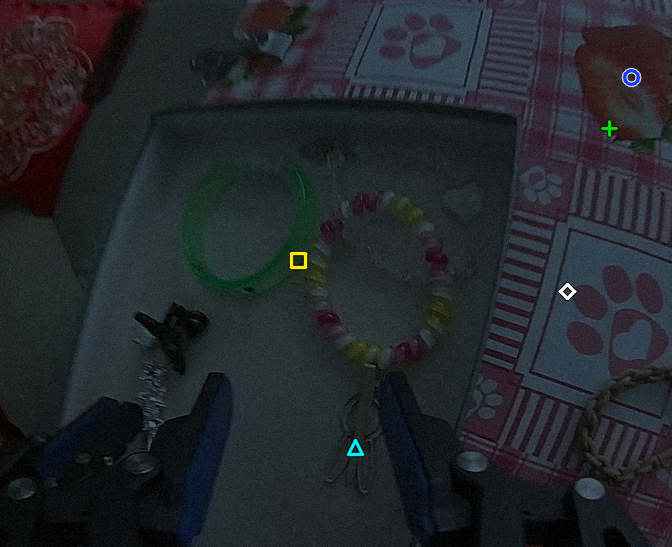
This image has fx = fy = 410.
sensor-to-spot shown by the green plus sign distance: 15.4 cm
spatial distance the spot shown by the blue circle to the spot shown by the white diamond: 12.0 cm
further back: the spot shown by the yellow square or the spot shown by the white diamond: the spot shown by the yellow square
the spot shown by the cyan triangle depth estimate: 16.4 cm
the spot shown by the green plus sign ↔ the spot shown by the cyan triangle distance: 18.5 cm
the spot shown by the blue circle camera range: 15.2 cm
